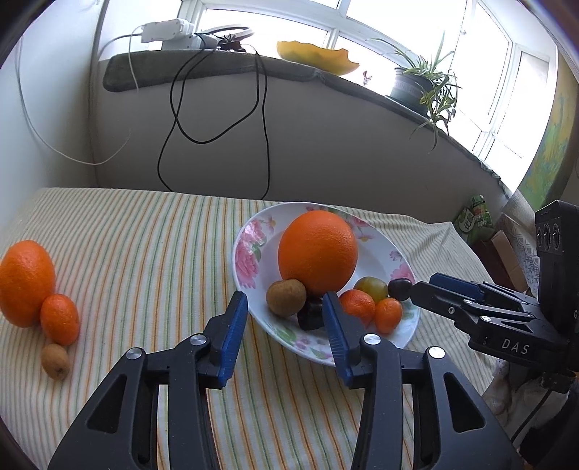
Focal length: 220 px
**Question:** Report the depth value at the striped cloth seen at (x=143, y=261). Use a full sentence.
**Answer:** Seen from the camera, the striped cloth seen at (x=143, y=261) lies at a depth of 0.169 meters.

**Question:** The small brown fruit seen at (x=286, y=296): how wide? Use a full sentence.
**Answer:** The small brown fruit seen at (x=286, y=296) has a width of 0.027 meters.

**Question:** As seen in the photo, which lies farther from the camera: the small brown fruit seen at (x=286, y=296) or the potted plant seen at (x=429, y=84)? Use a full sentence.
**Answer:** Between the small brown fruit seen at (x=286, y=296) and the potted plant seen at (x=429, y=84), the more distant from the lens is the potted plant.

